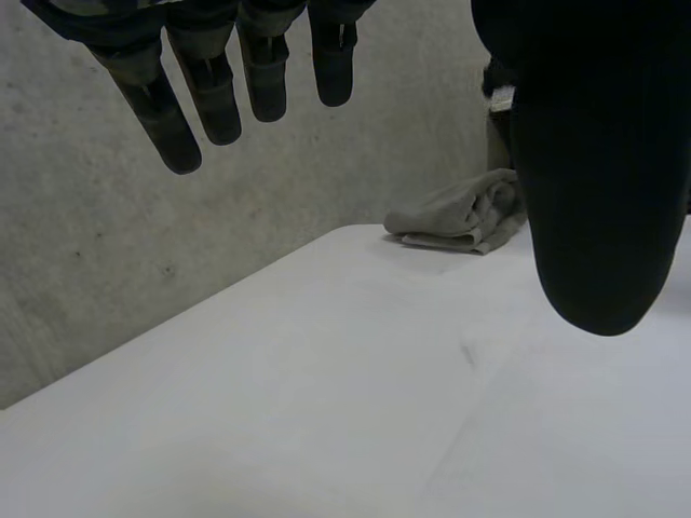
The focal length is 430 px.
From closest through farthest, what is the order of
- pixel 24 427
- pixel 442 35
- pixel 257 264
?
pixel 24 427 → pixel 257 264 → pixel 442 35

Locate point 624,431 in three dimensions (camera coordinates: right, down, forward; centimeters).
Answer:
(18.9, 11.5, 28.6)

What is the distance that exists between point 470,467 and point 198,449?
234 mm

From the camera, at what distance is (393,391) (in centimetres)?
38.7

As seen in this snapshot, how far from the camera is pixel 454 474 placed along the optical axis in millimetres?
286

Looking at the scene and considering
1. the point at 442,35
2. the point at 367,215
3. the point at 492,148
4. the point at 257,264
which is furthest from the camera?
the point at 492,148

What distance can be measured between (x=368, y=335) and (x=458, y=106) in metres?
1.223

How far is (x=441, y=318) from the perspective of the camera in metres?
0.488

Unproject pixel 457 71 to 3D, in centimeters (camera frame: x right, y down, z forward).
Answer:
(38.3, -66.2, 146.0)

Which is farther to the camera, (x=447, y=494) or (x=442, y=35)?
(x=442, y=35)

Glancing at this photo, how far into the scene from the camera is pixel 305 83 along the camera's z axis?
922mm

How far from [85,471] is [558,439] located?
402 mm

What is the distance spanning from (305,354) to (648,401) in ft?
1.058

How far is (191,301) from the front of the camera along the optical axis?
74.2 cm

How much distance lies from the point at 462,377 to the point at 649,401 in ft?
0.455

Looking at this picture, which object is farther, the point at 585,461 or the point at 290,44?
the point at 290,44

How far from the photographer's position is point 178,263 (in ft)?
2.370

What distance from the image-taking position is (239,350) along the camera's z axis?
53.5 cm

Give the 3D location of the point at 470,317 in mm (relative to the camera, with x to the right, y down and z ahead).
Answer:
(139, 62, 475)

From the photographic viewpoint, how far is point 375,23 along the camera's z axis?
1.099m

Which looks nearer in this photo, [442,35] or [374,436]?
[374,436]

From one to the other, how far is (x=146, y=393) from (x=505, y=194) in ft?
1.925

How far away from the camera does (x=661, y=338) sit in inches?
14.38
